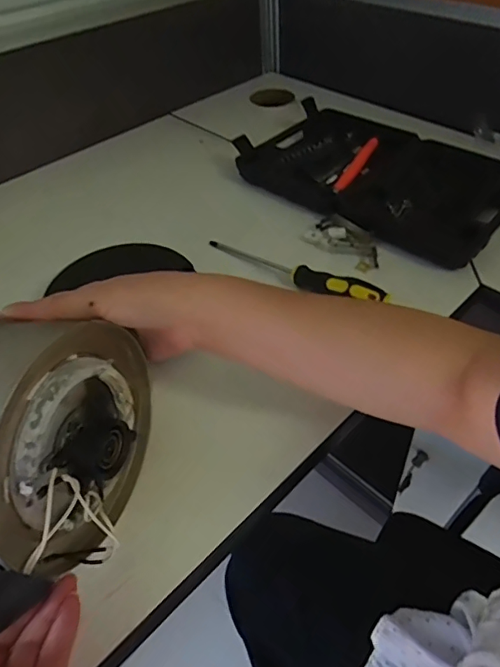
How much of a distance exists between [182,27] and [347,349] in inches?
30.43

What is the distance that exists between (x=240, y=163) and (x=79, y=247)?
10.45 inches

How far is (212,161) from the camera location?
718 mm

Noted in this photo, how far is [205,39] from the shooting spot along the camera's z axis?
2.940 ft

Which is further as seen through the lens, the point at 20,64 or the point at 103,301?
the point at 20,64

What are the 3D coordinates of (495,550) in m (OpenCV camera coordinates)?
(0.311, 0.273, 0.638)

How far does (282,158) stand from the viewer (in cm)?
66.6

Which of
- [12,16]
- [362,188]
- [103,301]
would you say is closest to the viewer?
[103,301]

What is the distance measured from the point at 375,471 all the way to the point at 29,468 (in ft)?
2.842

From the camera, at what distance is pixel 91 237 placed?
29.28 inches

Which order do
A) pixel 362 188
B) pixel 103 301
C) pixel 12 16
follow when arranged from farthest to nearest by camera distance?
pixel 12 16 > pixel 362 188 > pixel 103 301

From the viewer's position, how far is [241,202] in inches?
25.48

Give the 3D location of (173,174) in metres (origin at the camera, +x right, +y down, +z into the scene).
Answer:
(-0.114, -0.236, 0.748)

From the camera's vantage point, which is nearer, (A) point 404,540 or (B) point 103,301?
(B) point 103,301

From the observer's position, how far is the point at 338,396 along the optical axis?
371 mm

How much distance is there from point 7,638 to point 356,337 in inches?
10.94

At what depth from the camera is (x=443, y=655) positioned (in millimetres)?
436

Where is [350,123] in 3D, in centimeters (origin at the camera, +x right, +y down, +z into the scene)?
(14.8, -30.9, 72.7)

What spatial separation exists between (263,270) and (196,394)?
17.2 cm

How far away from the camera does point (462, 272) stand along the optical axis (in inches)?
20.64

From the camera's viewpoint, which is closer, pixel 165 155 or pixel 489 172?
pixel 489 172

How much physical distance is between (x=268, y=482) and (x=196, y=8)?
818 mm

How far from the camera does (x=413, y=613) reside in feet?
1.538
